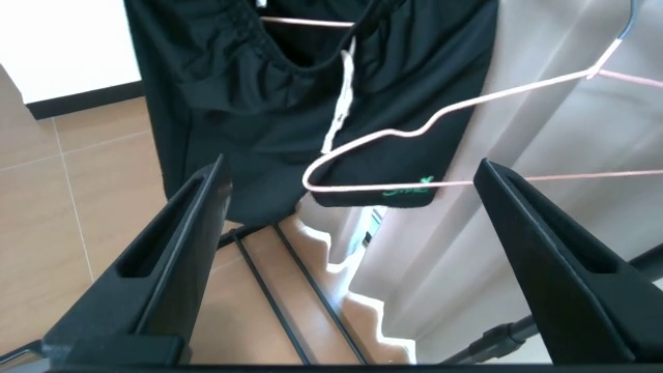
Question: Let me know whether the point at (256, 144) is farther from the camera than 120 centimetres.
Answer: no

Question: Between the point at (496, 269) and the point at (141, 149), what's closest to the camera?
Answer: the point at (496, 269)

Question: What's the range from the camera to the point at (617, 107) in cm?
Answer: 38.9 centimetres

